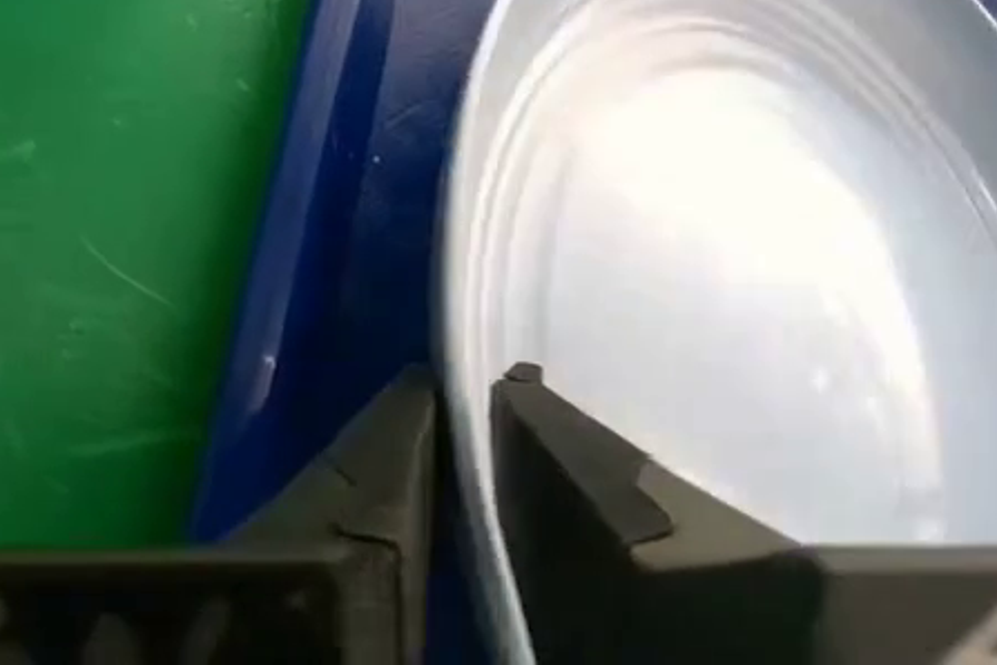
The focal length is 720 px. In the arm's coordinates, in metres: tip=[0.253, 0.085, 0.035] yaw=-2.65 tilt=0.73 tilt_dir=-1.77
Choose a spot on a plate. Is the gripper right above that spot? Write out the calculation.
Plate: pixel (775, 219)
Where the gripper would land: (360, 399)
Gap right in the picture ≈ 0.097 m
Gap up in the picture ≈ 0.042 m
Picture right, in the arm's axes = (cos(yaw), sin(yaw)) = (cos(-2.65), sin(-2.65)) = (-0.882, -0.472)
Picture up, in the arm's axes = (-sin(yaw), cos(yaw)) = (0.472, -0.882)
Move = gap right × picture right + gap up × picture up = 0.097 × (-0.882, -0.472) + 0.042 × (0.472, -0.882) = (-0.066, -0.083) m
New position = tip + move = (0.253, 0.085) + (-0.066, -0.083) = (0.187, 0.002) m
Distance to move = √((-0.066)² + (-0.083)²) = 0.106 m
Lined up (within 0.02 m)? 0.106 ≥ 0.02, so no
